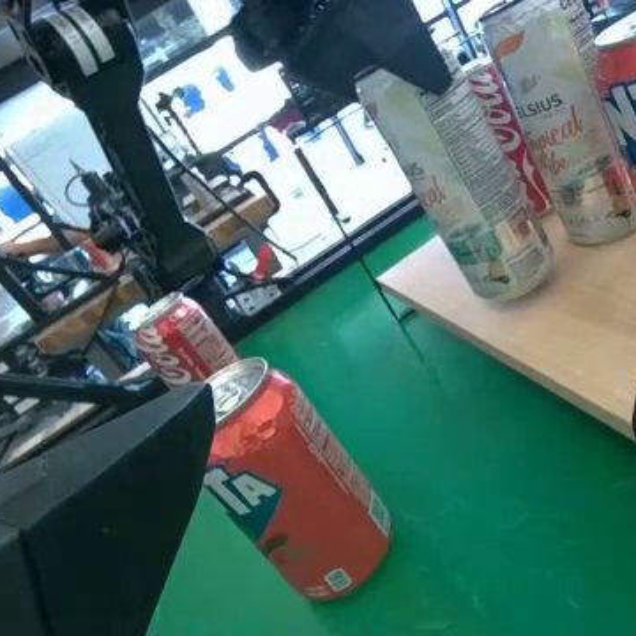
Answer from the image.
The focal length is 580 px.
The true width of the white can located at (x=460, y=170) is 5.1 cm.
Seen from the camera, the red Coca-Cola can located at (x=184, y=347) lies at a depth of 47.8 cm.
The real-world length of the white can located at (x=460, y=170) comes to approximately 13.6 cm.
